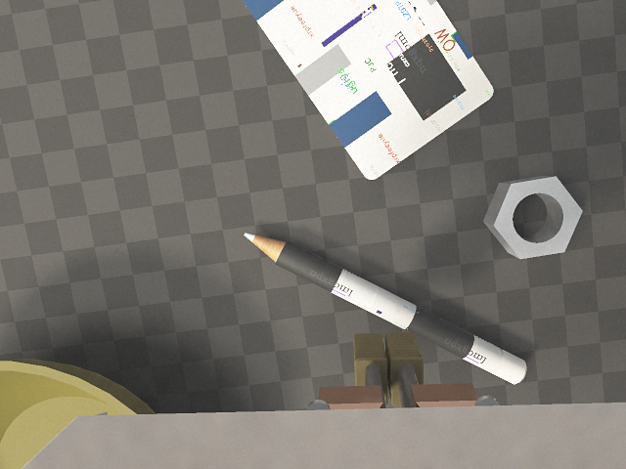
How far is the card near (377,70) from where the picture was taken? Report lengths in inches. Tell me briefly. The camera is 6.4 in from the card near (377,70).
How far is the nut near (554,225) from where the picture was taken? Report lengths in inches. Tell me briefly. The camera is 6.2 in from the nut near (554,225).
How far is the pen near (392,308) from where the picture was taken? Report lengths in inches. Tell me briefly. The camera is 6.5 in from the pen near (392,308).
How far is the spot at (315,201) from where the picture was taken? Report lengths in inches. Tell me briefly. The camera is 6.8 in from the spot at (315,201).
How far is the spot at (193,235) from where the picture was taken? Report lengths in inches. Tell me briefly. The camera is 7.0 in from the spot at (193,235).
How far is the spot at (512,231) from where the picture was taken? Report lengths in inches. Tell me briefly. The camera is 6.1 in from the spot at (512,231).
